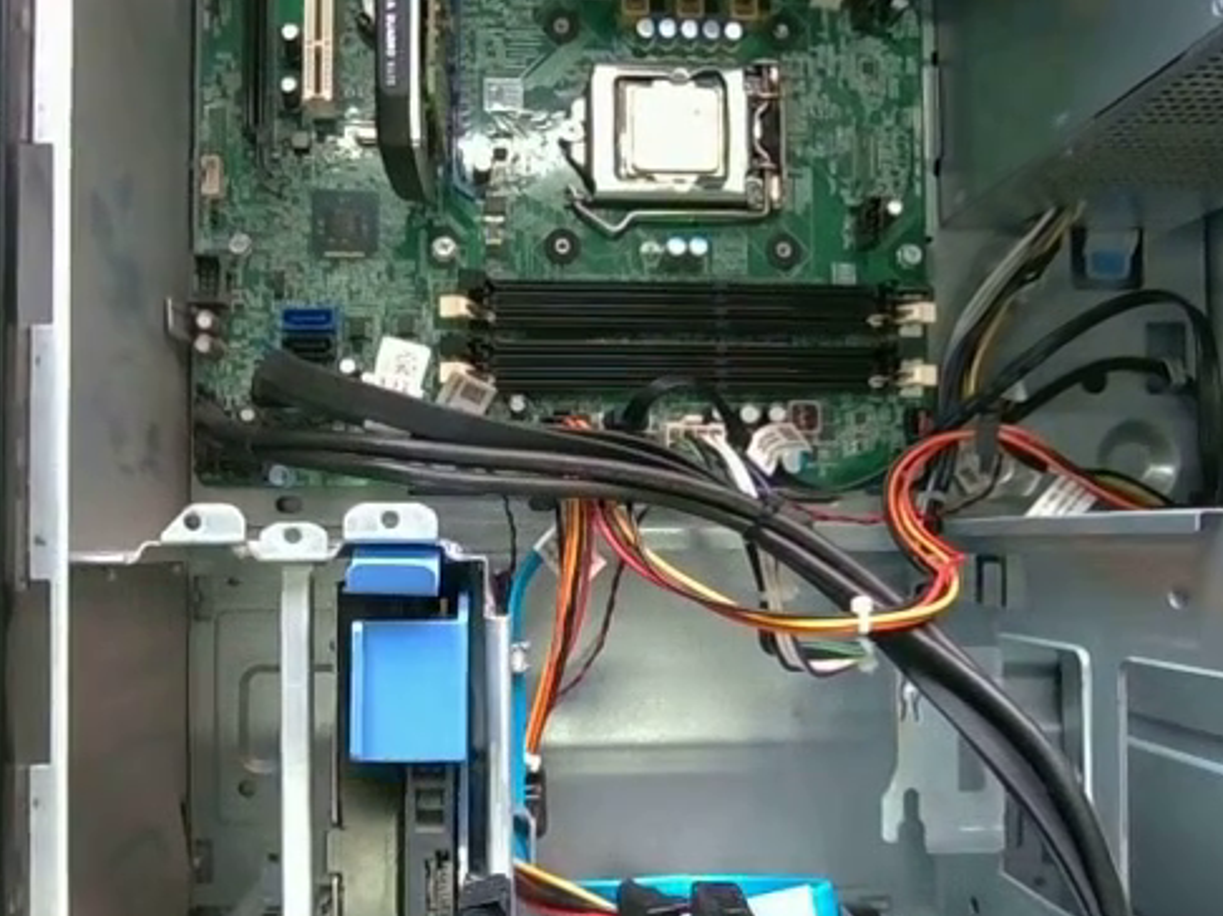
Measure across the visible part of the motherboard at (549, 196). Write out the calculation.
True span ≈ 24.3 cm
Opposite edges: (200, 196), (924, 196)
Apparent span = 924 - 200 = 724 px
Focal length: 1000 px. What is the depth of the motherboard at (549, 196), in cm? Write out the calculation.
Depth = focal length · true span / apparent span = 1000 · 24.3 / 724 = 33.6 cm
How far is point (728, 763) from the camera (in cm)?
34.8
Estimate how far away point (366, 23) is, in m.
0.325
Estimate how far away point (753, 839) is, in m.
0.347
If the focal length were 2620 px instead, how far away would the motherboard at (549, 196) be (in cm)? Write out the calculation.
Depth = focal length · true span / apparent span = 2620 · 24.3 / 724 = 87.9 cm
